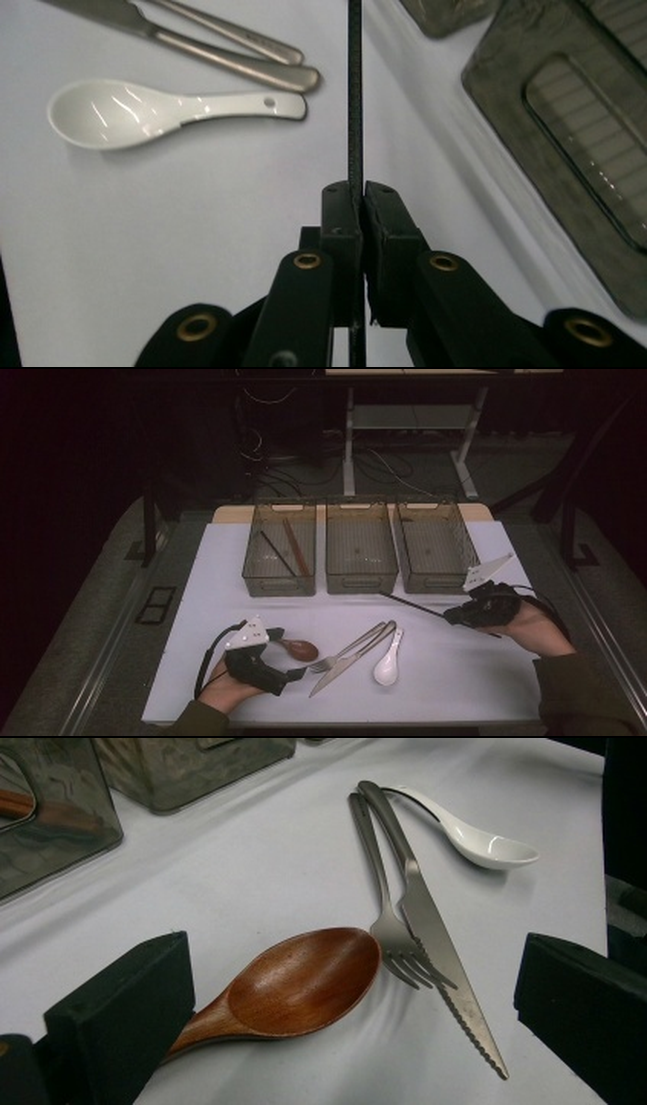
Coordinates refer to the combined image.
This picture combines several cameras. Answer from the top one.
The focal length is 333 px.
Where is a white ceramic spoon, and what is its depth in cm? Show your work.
Position in the image: (153, 111)
Opposite edges: (47, 114), (306, 114)
Apparent size = 306 - 47 = 259 px
Actual size ~ 13.6 cm
Distance from the camera = focal length * actual size / apparent size = 333 * 13.6 / 259 = 17.5 cm
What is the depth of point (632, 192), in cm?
12.1
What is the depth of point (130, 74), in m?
0.21
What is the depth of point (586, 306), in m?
0.15
